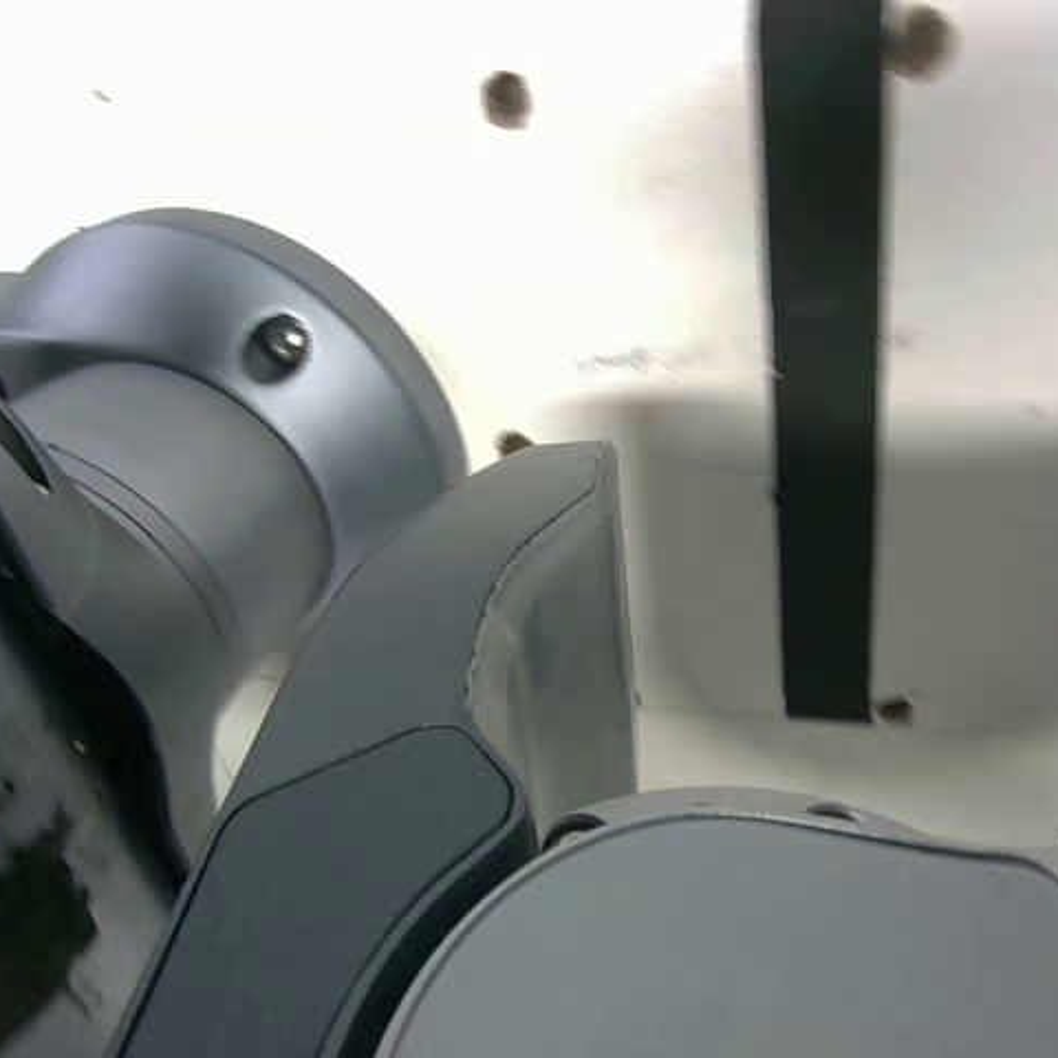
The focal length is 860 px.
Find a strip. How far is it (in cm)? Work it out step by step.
Position in the image: (818, 351)
Endpoints: (772, 361), (880, 361)
Size in pixels = 880 - 772 = 108 px
Physical size ≈ 1.9 cm
Depth = focal length · physical size / size in pixels = 860 · 1.9 / 108 = 15.1 cm
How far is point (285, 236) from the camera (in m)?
0.16
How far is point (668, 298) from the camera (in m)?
0.15
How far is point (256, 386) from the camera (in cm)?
16.0
